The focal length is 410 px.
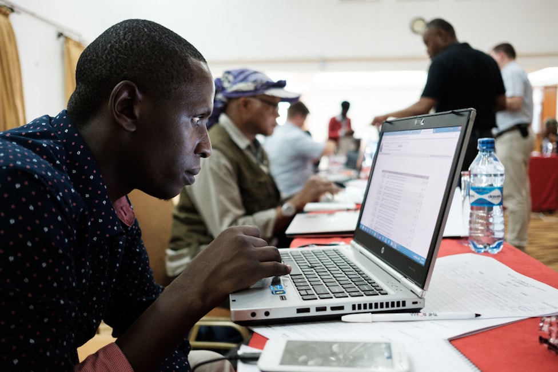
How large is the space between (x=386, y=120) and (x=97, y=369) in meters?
0.83

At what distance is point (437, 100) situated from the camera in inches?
89.6

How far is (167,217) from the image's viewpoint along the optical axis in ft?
5.03

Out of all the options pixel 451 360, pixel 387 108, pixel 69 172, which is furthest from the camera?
pixel 387 108

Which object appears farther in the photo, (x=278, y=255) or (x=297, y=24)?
(x=297, y=24)

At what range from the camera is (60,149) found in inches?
24.0

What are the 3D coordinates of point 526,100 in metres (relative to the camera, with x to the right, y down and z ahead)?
(1.98, -0.69, 3.29)

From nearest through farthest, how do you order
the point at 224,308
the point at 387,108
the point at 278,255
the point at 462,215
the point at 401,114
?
the point at 278,255 < the point at 462,215 < the point at 224,308 < the point at 401,114 < the point at 387,108

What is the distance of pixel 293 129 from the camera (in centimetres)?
313

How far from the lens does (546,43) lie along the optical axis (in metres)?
5.79

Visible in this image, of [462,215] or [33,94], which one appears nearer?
[462,215]

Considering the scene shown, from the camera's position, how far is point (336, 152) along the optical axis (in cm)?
548

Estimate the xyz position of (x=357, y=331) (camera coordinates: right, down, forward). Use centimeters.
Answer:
(11, 21, 59)

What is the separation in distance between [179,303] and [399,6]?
629 cm

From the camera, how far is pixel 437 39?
252cm

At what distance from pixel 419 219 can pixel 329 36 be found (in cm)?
581

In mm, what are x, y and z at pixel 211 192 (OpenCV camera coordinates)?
(-263, 25, 1607)

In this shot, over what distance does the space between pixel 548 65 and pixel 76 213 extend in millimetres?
6989

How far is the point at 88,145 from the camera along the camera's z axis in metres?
0.67

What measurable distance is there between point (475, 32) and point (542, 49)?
3.09ft

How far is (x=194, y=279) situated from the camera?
0.65 m

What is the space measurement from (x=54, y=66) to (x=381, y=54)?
429 centimetres

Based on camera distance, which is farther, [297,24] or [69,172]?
[297,24]
